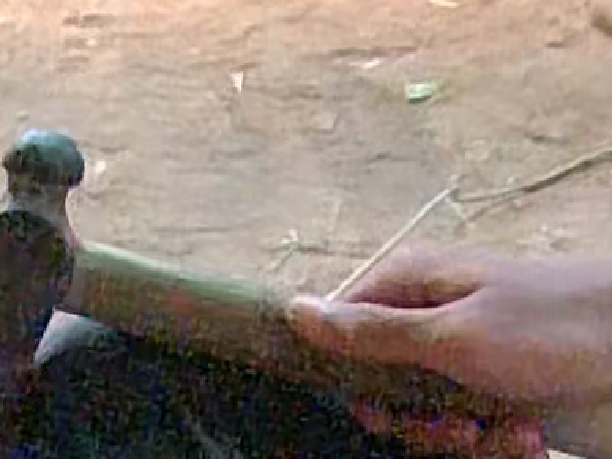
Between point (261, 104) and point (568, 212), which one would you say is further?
point (261, 104)

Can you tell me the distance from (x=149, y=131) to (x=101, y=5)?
572mm

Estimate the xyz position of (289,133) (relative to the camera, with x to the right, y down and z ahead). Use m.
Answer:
(-0.026, -0.155, 1.797)

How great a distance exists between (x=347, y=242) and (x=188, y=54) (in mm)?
697

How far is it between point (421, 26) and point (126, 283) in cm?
167.6

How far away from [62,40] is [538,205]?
1.042 m

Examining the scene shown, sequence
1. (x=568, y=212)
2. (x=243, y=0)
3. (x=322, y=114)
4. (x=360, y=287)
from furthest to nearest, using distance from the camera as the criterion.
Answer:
(x=243, y=0), (x=322, y=114), (x=568, y=212), (x=360, y=287)

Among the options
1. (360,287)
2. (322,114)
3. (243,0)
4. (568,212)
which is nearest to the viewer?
(360,287)

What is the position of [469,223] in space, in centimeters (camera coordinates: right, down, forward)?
(23.0, -0.9, 157.4)

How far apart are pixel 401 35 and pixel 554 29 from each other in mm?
277

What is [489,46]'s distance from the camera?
194.5 cm

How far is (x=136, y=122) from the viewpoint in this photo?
1.882 metres

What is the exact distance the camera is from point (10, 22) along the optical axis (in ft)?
7.445

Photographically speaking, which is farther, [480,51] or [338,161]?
[480,51]

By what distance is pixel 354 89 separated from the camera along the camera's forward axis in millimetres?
1838

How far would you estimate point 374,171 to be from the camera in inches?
66.18

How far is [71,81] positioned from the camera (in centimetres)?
206.1

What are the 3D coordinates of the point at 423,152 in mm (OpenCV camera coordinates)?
(182, -120, 1731)

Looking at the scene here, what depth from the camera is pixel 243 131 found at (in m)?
1.816

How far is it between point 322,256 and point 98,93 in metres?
0.720

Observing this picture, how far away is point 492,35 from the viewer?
199.4 cm

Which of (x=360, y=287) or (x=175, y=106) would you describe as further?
(x=175, y=106)

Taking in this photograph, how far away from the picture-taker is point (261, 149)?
5.857 feet
